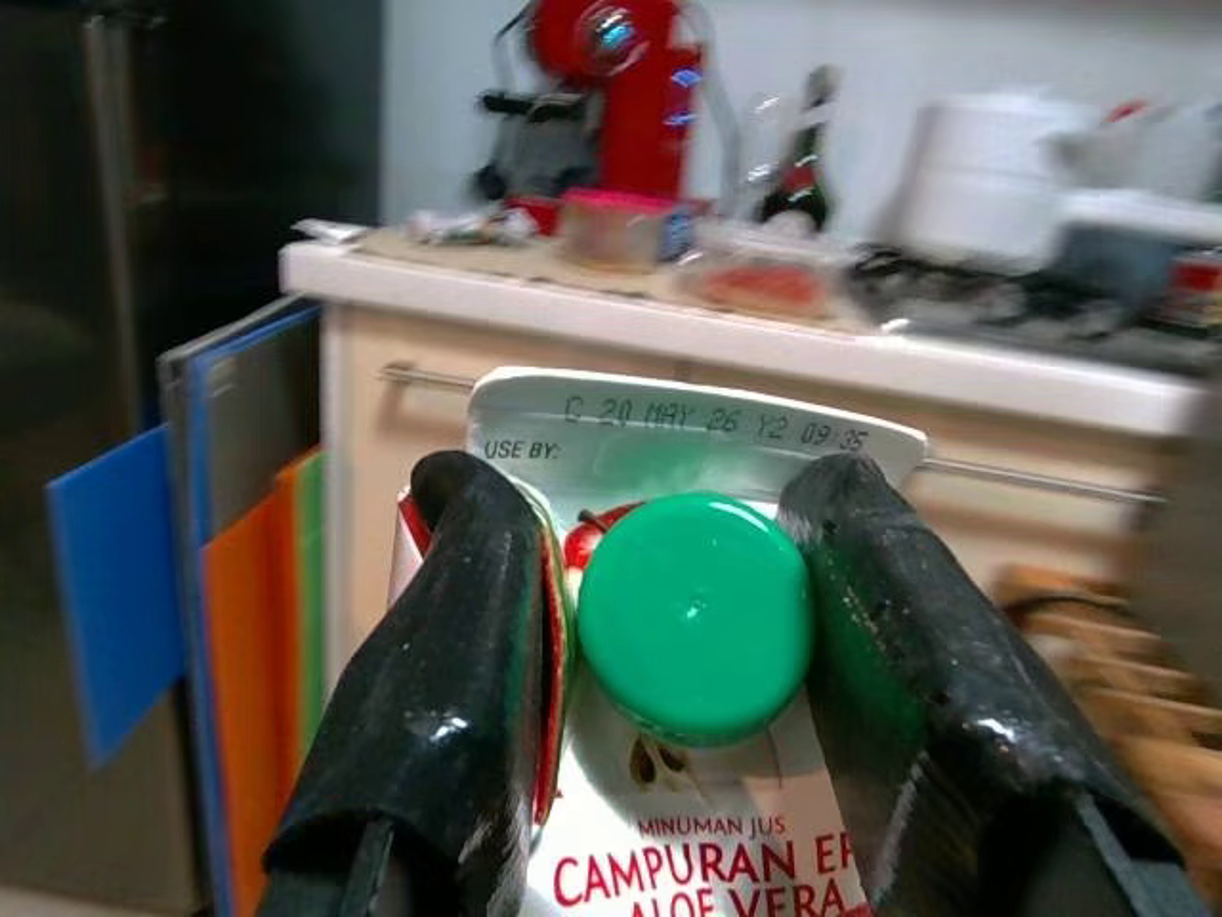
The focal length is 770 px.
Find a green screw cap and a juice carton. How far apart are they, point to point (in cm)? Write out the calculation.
Green screw cap: pixel (692, 616), depth ≈ 8.4 cm
Juice carton: pixel (697, 575), depth ≈ 8.5 cm
Gap across the image ≈ 0.4 cm
Depth gap = 8.5 − 8.4 = 0.1 cm
Distance = √(gap across the image² + depth gap²) = √(0.4² + 0.1²) = 0.4 cm
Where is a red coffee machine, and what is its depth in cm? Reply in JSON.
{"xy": [611, 86], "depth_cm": 85.9}
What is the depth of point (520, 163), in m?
0.989
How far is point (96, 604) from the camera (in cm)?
58.2
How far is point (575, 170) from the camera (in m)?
1.030
